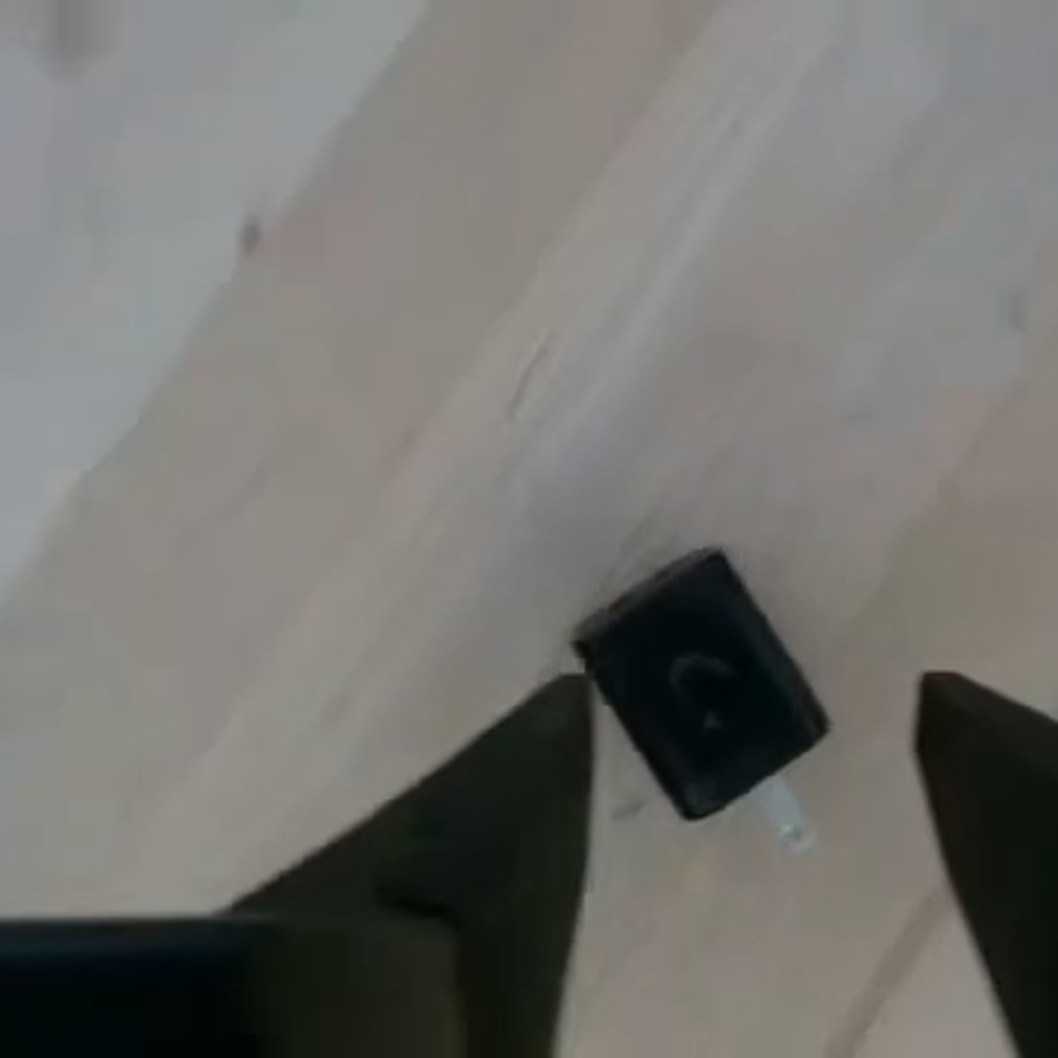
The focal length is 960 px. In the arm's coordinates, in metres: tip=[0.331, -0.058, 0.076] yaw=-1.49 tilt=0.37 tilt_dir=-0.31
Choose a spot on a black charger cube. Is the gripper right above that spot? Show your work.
Black charger cube: at (686, 656)
Where the gripper would land: (674, 646)
Error right in the picture ≈ 0.002 m
Error up in the picture ≈ -0.002 m
Picture right, in the arm's axes = (cos(yaw), sin(yaw)) = (cos(-1.49), sin(-1.49)) = (0.081, -0.997)
Picture up, in the arm's axes = (-sin(yaw), cos(yaw)) = (0.997, 0.081)
Move = error right * picture right + error up * picture up = 0.002 * (0.081, -0.997) + (-0.002) * (0.997, 0.081) = (-0.002, -0.002) m
Target = tip + move = (0.331, -0.058) + (-0.002, -0.002) = (0.329, -0.060) m
Distance to move = sqrt((-0.002)^2 + (-0.002)^2) = 0.003 m
Lined up (within 0.02 m)? 0.003 < 0.02, so yes
